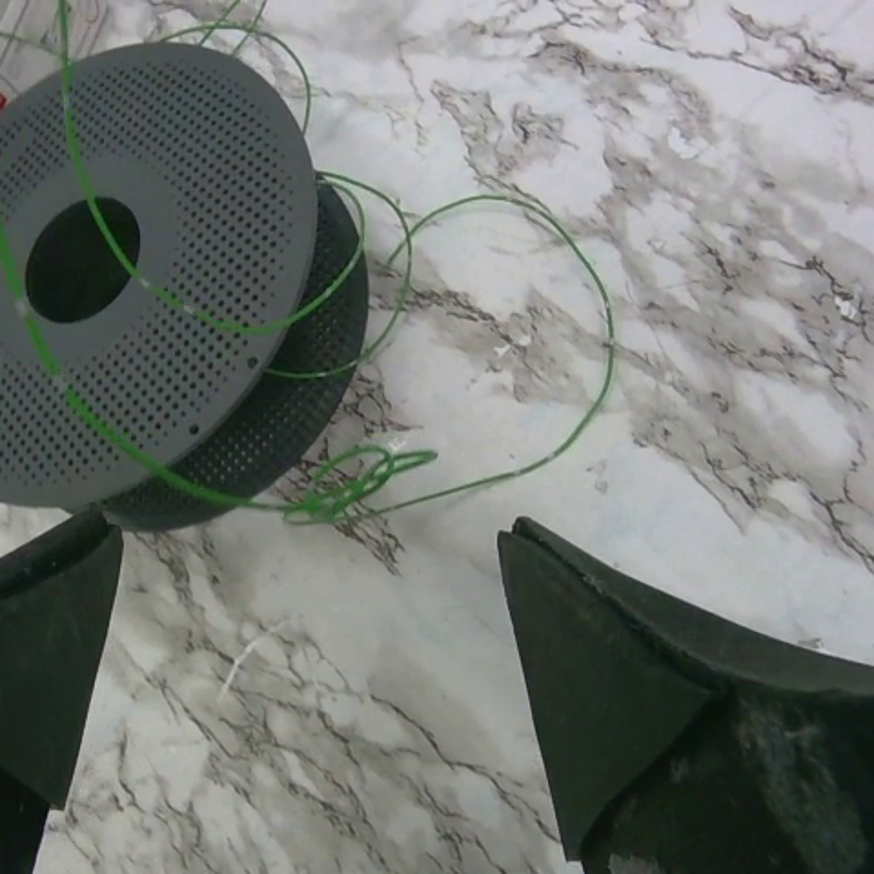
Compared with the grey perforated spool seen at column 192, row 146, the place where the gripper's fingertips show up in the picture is lower.
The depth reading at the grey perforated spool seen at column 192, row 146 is 28 cm.
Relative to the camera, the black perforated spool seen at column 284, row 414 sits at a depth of 31 cm.
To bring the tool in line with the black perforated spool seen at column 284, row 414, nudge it left.
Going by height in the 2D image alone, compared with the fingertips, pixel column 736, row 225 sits higher.
